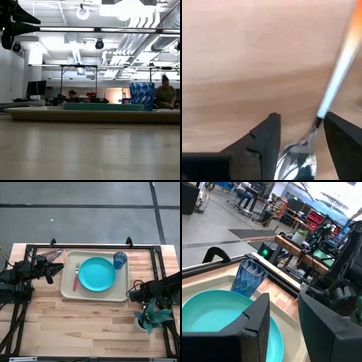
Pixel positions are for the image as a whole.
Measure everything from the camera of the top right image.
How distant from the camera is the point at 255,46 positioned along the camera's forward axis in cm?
9.1

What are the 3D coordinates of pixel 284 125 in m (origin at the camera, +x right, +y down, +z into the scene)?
(0.008, 0.023, 0.106)

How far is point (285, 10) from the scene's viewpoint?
0.085 meters

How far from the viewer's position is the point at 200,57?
0.092 metres

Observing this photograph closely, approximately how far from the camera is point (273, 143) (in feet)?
0.258

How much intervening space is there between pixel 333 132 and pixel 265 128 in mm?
36

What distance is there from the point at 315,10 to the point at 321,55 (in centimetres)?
2.4

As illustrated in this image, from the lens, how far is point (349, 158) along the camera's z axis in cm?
6.7

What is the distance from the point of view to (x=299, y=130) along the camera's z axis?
0.349ft

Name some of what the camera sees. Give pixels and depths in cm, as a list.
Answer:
- orange-handled spoon [331, 90]: 9.9 cm

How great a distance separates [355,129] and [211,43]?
0.086 meters

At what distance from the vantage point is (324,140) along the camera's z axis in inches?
4.37

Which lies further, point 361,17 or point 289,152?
point 289,152

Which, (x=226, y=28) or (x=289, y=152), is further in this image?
(x=289, y=152)

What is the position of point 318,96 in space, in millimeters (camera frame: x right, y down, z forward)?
(30, 4, 100)

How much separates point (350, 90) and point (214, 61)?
0.273 feet

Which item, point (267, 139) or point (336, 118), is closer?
point (267, 139)

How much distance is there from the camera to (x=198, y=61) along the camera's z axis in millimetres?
93
